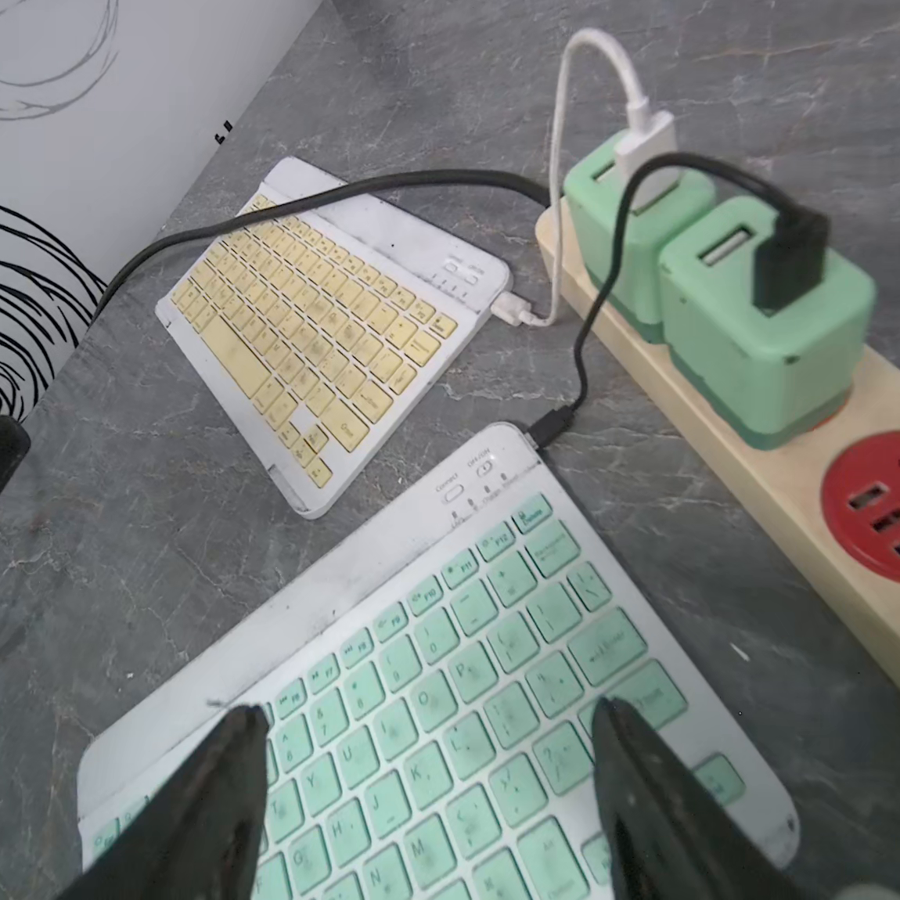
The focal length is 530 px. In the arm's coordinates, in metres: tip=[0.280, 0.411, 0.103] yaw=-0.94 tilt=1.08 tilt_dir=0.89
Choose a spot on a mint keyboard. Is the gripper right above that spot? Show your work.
Mint keyboard: at (431, 761)
Spot straight below the gripper: (552, 750)
Offset right in the image ≈ -0.041 m
Offset up in the image ≈ -0.002 m
Image right, in the arm's axes = (cos(yaw), sin(yaw)) = (cos(-0.94), sin(-0.94)) = (0.590, -0.808)
Image up, in the arm's axes = (-sin(yaw), cos(yaw)) = (0.808, 0.590)
Move = offset right × image right + offset up × image up = -0.041 × (0.590, -0.808) + (-0.002) × (0.808, 0.590) = (-0.026, 0.032) m
Target = tip + move = (0.280, 0.411) + (-0.026, 0.032) = (0.254, 0.443) m
Distance to move = √((-0.026)² + 0.032²) = 0.041 m
Lined up (within 0.02 m)? 0.041 ≥ 0.02, so no
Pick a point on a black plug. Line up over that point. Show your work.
Black plug: at (791, 256)
Spot straight below the gripper: (552, 750)
Offset right in the image ≈ 0.077 m
Offset up in the image ≈ 0.072 m
Image right, in the arm's axes = (cos(yaw), sin(yaw)) = (cos(-0.94), sin(-0.94)) = (0.590, -0.808)
Image up, in the arm's axes = (-sin(yaw), cos(yaw)) = (0.808, 0.590)
Move = offset right × image right + offset up × image up = 0.077 × (0.590, -0.808) + 0.072 × (0.808, 0.590) = (0.104, -0.020) m
Target = tip + move = (0.280, 0.411) + (0.104, -0.020) = (0.384, 0.391) m
Distance to move = √(0.104² + (-0.020)²) = 0.106 m
Lined up before the move (within 0.02 m)? 0.106 ≥ 0.02, so no
